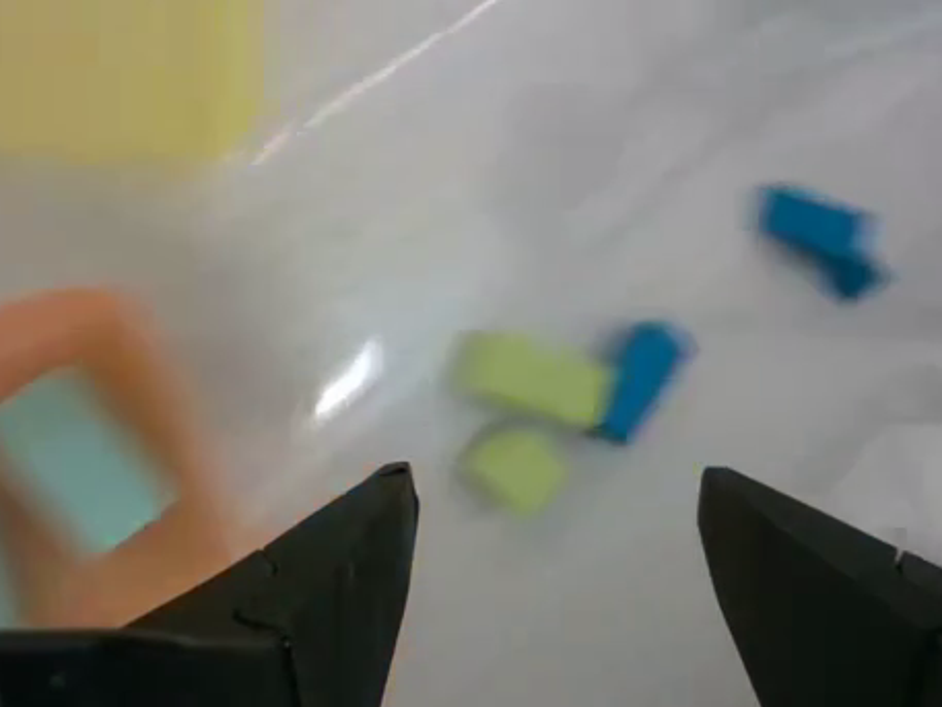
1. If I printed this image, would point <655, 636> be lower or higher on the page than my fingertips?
lower
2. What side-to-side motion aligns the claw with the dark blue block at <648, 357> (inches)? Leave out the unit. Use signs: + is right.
2.4
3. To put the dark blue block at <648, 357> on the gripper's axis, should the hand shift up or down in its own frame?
down
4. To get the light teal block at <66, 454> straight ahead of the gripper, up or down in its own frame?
down
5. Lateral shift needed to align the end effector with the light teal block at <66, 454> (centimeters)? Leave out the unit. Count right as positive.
-15.5
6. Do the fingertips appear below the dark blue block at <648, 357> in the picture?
yes
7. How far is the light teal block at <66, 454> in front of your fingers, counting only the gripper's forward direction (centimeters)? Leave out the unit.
10.1
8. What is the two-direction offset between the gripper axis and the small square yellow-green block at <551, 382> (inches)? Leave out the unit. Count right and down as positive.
(0.5, 2.0)
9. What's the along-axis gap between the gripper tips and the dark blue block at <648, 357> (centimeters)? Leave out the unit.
21.4
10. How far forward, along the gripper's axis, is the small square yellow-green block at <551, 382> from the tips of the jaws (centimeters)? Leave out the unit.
18.6
